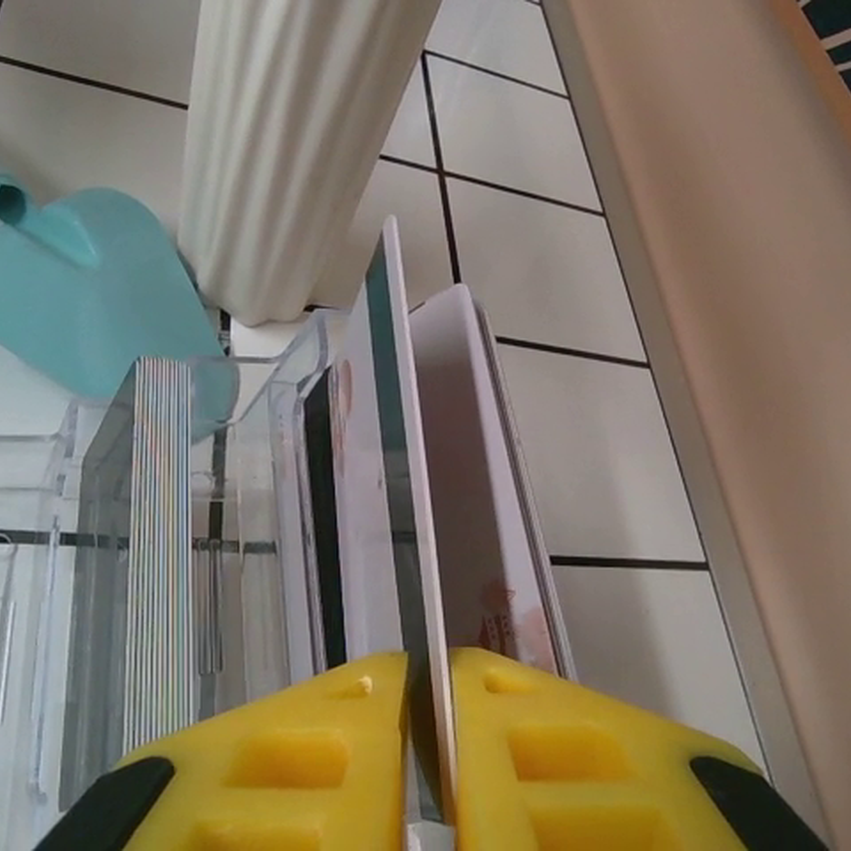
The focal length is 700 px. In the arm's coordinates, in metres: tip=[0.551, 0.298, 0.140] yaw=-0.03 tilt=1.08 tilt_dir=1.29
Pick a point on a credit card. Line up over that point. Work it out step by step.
Credit card: at (401, 408)
Where the gripper would land: (429, 691)
Error right in the image: about -0.009 m
Error up in the image: about 0.037 m
Image right, in the arm's axes = (cos(yaw), sin(yaw)) = (cos(-0.03), sin(-0.03)) = (1.000, -0.030)
Image up, in the arm's axes = (-sin(yaw), cos(yaw)) = (0.030, 1.000)
Move = error right * image right + error up * image up = -0.009 * (1.000, -0.030) + 0.037 * (0.030, 1.000) = (-0.008, 0.037) m
Goal = tip + move = (0.551, 0.298) + (-0.008, 0.037) = (0.543, 0.335) m
Length of the move = sqrt((-0.008)^2 + 0.037^2) = 0.038 m
Already lined up (within 0.02 m)? 0.038 >= 0.02, so no
